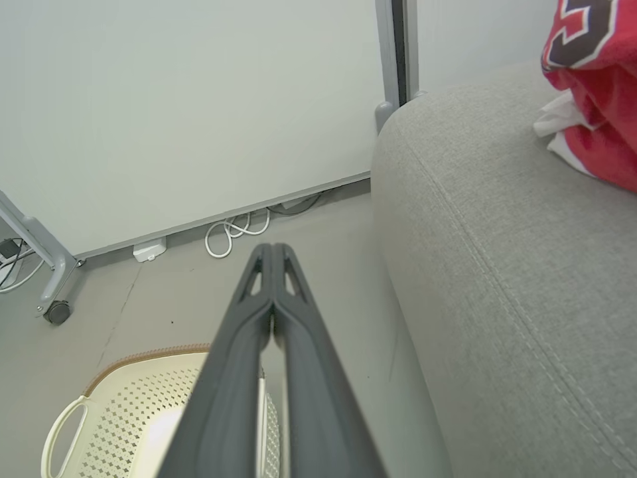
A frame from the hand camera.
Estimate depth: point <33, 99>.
0.59 m.
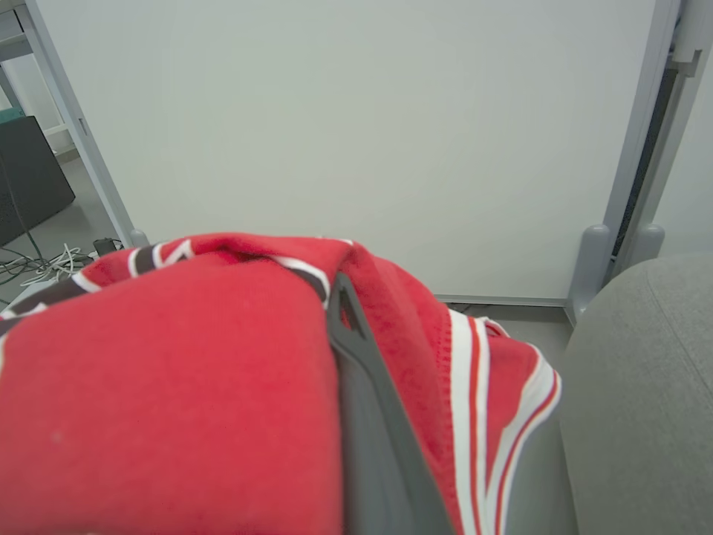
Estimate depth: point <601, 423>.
0.36 m.
